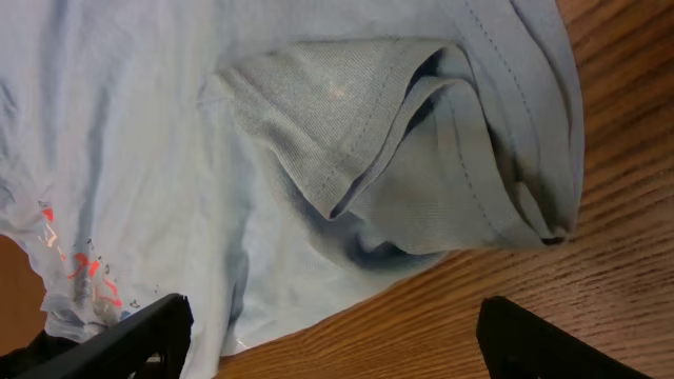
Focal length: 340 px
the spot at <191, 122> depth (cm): 19.9
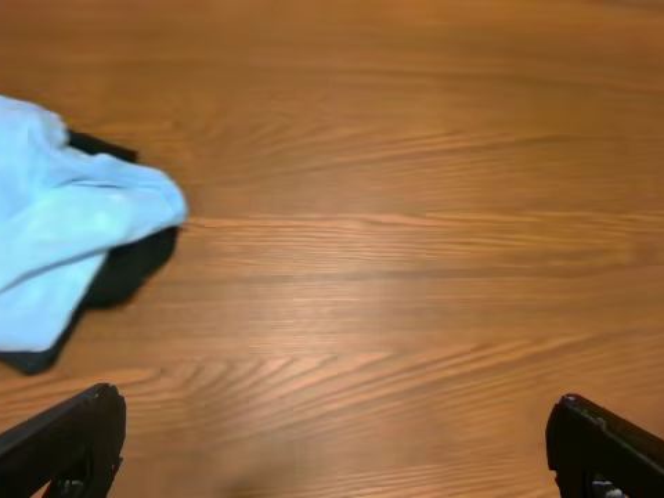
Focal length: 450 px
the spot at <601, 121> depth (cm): 65.6
